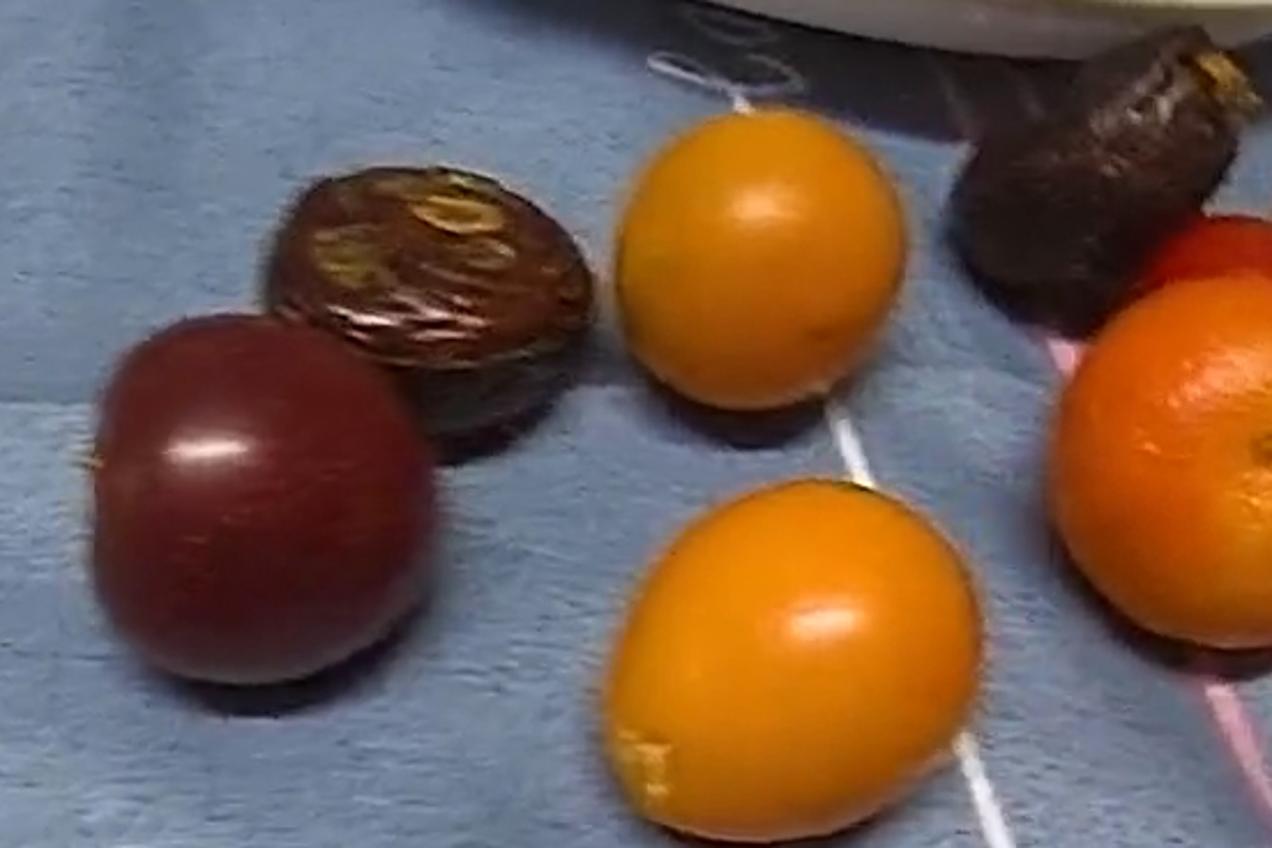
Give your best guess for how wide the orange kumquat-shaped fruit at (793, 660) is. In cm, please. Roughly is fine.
about 4 cm
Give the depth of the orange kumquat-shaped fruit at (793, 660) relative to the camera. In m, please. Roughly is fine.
about 0.13 m
